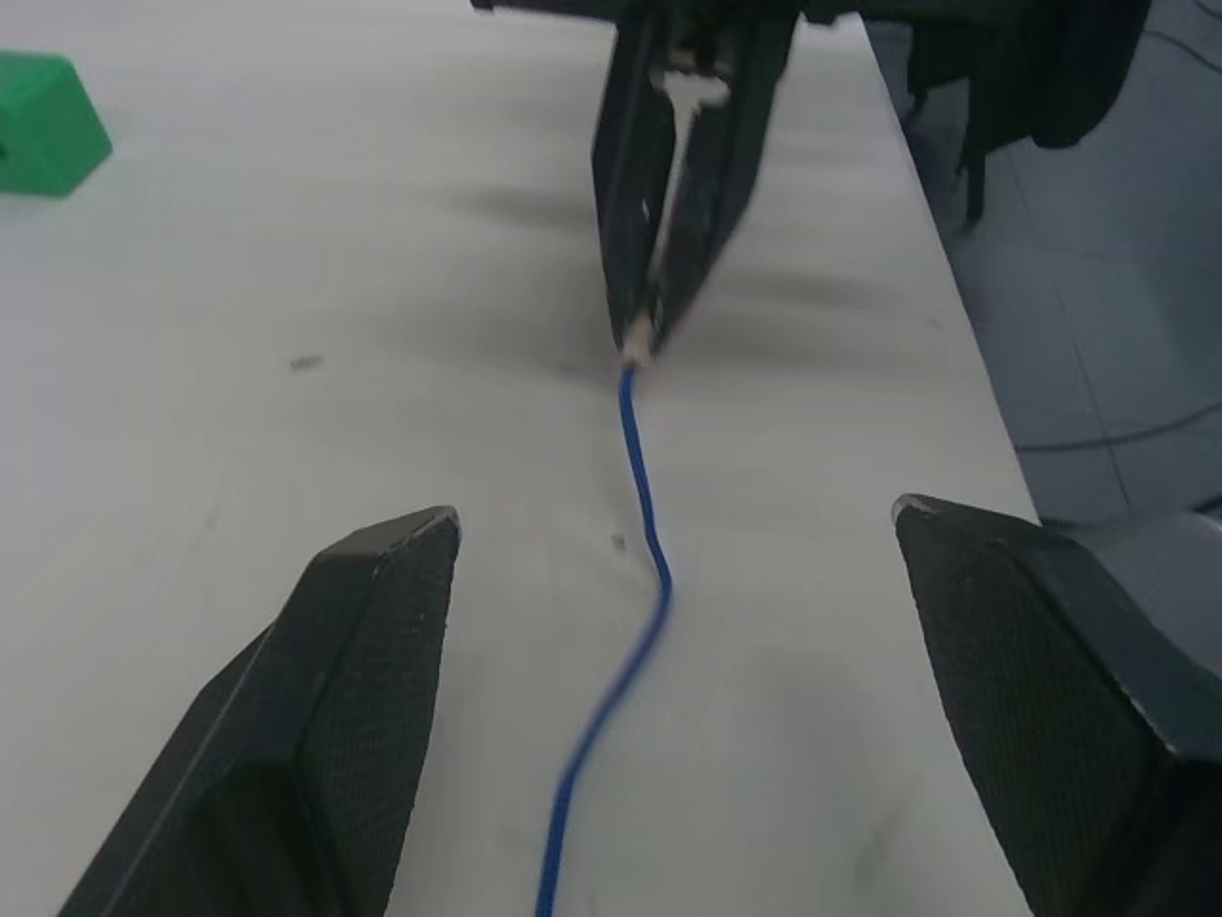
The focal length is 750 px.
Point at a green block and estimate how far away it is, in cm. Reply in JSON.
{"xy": [52, 134], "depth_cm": 23.0}
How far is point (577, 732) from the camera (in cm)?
12.6
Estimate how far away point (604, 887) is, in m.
0.11
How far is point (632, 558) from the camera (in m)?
0.15
